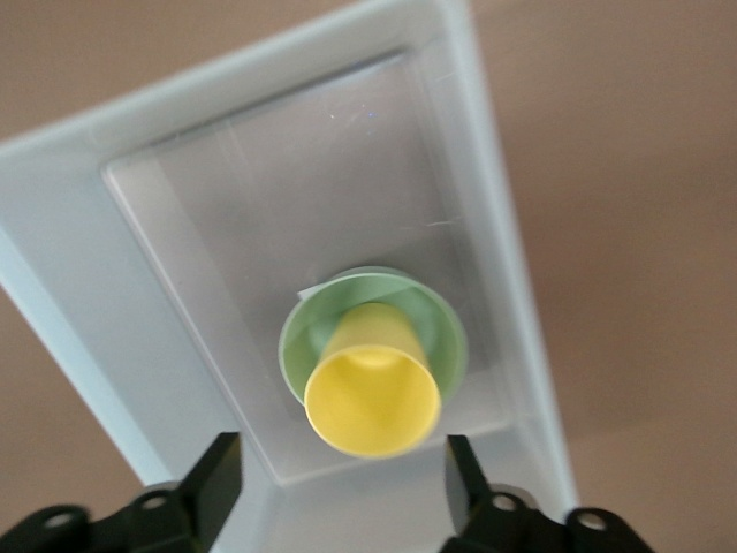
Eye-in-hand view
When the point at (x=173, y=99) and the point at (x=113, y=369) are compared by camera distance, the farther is the point at (x=113, y=369).
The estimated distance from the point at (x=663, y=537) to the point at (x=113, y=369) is 49.5 cm.
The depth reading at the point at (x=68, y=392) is 36.1 cm.
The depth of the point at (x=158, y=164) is 29.2 cm.
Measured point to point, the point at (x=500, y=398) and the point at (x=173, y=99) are 30.7 cm apart.
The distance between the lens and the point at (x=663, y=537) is 41.9 cm.
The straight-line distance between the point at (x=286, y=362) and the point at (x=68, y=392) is 20.5 cm.
